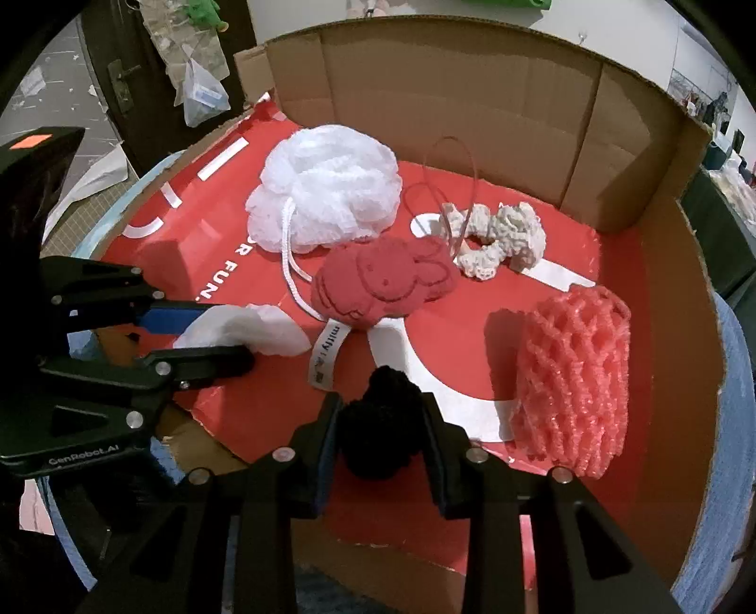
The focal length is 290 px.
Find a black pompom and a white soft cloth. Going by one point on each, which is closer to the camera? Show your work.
Black pompom: at (379, 427), depth ~ 9.5 cm
White soft cloth: at (263, 329), depth ~ 13.5 cm
Depths: 9.5 < 13.5
Closer: black pompom
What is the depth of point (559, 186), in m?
0.173
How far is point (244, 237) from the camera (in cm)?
19.9
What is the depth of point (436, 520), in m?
0.103
